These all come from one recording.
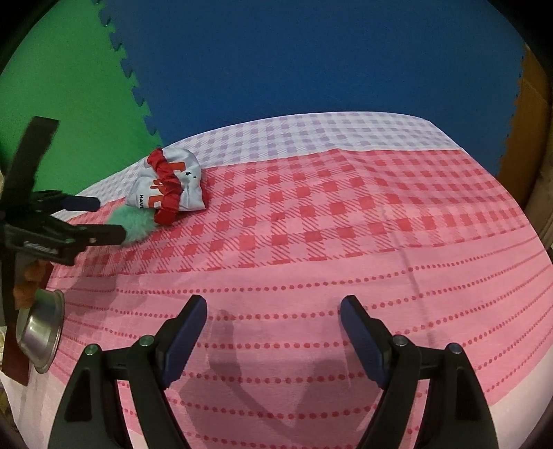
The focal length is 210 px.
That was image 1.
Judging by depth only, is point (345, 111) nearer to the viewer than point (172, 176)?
No
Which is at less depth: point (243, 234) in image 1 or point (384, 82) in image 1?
Point (243, 234) in image 1
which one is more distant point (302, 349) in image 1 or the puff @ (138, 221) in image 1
The puff @ (138, 221) in image 1
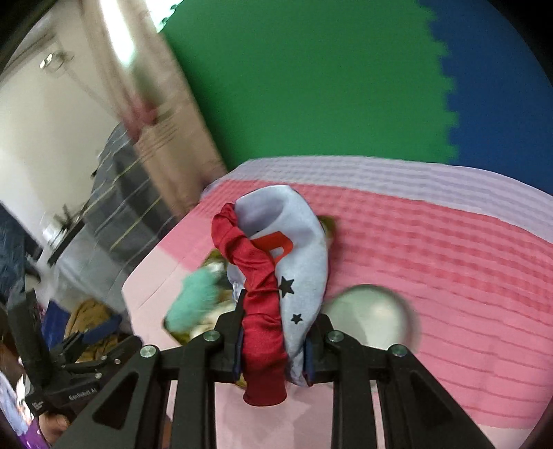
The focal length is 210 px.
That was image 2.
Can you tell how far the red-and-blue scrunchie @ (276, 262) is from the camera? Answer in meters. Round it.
0.10 m
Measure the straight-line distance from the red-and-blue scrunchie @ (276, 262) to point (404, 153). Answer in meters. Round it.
0.46 m
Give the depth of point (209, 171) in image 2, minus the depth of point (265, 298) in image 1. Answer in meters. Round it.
0.62 m
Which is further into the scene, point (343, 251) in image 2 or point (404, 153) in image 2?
Point (404, 153) in image 2
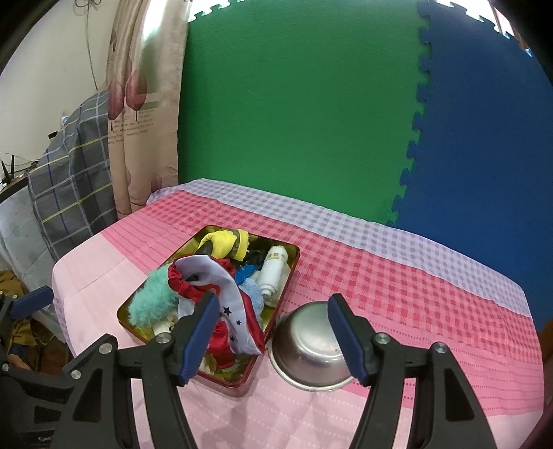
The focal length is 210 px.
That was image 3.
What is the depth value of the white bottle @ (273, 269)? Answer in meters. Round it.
0.29 m
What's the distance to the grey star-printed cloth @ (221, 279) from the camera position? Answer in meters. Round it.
0.18 m
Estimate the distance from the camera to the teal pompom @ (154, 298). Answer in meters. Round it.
0.20 m
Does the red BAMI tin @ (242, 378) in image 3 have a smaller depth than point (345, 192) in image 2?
Yes
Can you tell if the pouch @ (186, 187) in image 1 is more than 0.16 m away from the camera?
Yes
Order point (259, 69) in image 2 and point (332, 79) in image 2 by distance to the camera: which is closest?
Point (332, 79) in image 2
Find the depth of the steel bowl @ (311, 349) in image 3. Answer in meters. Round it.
0.20 m
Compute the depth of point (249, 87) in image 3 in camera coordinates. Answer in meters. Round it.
0.50 m
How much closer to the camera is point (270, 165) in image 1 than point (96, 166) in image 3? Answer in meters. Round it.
0.39 m
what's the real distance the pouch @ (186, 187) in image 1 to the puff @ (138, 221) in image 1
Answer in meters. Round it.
0.06 m
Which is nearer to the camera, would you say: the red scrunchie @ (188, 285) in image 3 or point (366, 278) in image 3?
The red scrunchie @ (188, 285) in image 3
